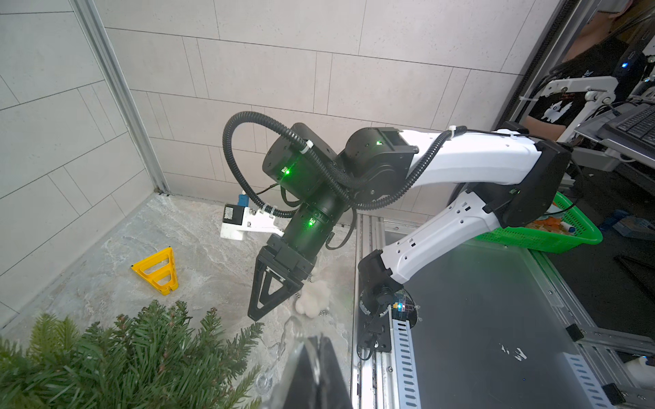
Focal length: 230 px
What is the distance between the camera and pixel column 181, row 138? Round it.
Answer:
Somewhere near 28 inches.
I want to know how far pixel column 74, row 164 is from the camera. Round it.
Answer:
Its depth is about 22 inches.
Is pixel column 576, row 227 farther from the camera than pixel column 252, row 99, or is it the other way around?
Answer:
That's pixel column 576, row 227.
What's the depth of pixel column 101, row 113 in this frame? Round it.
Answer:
Maybe 24 inches.
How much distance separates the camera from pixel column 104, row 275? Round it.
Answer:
Depth: 22 inches.
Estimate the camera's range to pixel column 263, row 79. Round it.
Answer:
Estimated at 23 inches.
